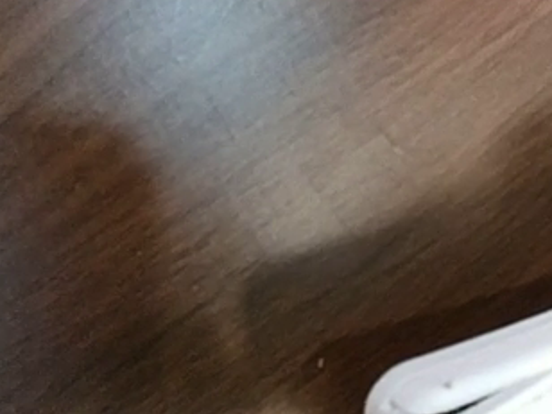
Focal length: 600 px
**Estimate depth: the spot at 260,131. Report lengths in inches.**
Looks like 5 in.

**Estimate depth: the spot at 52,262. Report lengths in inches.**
Looks like 4 in.

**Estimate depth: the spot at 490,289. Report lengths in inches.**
Looks like 5 in.

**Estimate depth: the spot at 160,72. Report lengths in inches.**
Looks like 4 in.

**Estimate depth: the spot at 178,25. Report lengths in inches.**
Looks like 4 in.

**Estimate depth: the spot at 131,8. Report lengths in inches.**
Looks like 4 in.

